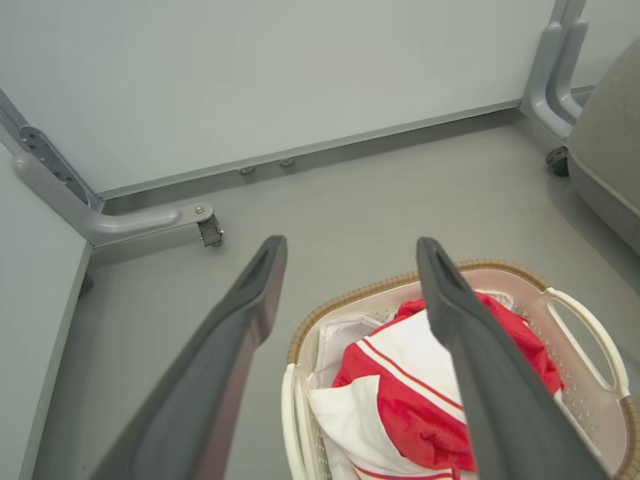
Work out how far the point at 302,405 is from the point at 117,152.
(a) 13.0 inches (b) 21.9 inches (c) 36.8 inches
b
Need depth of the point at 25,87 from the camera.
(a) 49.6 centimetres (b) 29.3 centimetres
a
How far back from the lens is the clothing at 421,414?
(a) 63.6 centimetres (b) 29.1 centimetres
b
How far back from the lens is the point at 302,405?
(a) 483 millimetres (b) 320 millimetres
b
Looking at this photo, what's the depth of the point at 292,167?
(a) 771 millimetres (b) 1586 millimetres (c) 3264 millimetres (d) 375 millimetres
a
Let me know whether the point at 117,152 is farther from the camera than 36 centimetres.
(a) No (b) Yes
b
